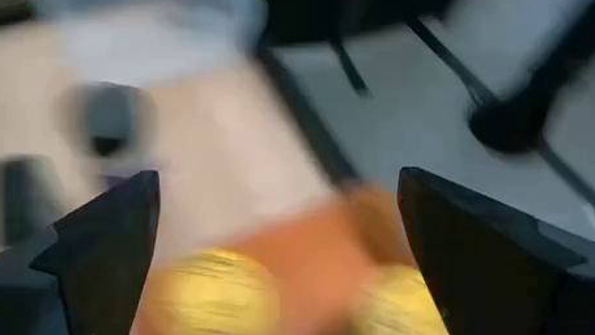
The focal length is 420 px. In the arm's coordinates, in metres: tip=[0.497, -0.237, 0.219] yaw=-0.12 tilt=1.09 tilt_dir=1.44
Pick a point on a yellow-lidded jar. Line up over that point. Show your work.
Yellow-lidded jar: at (217, 297)
Going straight down, the gripper lands at: (254, 314)
Gap right in the image ≈ -0.017 m
Gap up in the image ≈ 0.007 m
Image right, in the arm's axes = (cos(yaw), sin(yaw)) = (cos(-0.12), sin(-0.12)) = (0.993, -0.120)
Image up, in the arm's axes = (-sin(yaw), cos(yaw)) = (0.120, 0.993)
Move = gap right × image right + gap up × image up = -0.017 × (0.993, -0.120) + 0.007 × (0.120, 0.993) = (-0.016, 0.009) m
New position = tip + move = (0.497, -0.237) + (-0.016, 0.009) = (0.481, -0.228) m
Length of the move = √((-0.016)² + 0.009²) = 0.018 m
Already lined up (within 0.02 m)? 0.018 < 0.02, so yes
